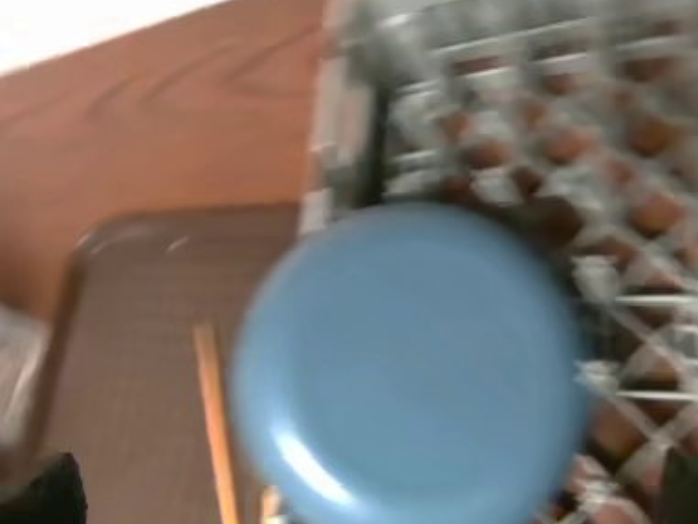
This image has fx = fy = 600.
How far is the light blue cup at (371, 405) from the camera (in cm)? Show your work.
Real size ≈ 17.8 cm
Edges: (257, 466), (566, 302)
Size in the image = √((566 - 257)² + (466 - 302)²) = 350 px
Depth = focal length · real size / size in the image = 600 · 17.8 / 350 = 30.5 cm
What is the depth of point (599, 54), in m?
0.397
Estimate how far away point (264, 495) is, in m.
0.429
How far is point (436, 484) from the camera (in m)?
0.279
